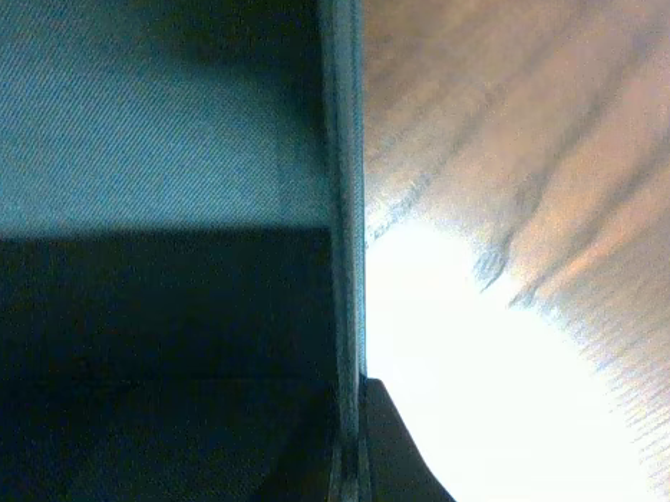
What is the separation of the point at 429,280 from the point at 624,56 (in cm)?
7.9

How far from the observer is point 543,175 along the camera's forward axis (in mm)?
130

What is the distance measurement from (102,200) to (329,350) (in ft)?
0.272

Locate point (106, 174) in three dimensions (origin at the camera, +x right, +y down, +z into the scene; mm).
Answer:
(-65, -22, 133)

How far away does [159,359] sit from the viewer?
0.514 ft

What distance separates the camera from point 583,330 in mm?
150

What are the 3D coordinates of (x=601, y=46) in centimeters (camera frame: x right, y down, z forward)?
(6.8, -5.2, 11.6)

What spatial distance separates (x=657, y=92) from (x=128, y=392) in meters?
0.182

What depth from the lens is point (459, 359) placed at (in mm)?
156

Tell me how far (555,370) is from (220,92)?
138mm

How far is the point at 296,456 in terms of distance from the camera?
6.7 cm

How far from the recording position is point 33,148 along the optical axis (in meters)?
0.130

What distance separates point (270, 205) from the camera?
135 millimetres

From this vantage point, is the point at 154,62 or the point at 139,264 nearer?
the point at 154,62

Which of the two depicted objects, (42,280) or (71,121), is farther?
(42,280)

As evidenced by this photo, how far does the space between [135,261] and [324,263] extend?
58 mm

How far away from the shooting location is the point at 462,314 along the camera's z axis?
0.149m

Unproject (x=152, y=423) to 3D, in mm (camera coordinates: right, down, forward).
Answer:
(-56, 53, 145)

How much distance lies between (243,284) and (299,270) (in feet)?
0.060

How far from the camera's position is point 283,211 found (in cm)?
13.6

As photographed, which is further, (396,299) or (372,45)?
(396,299)
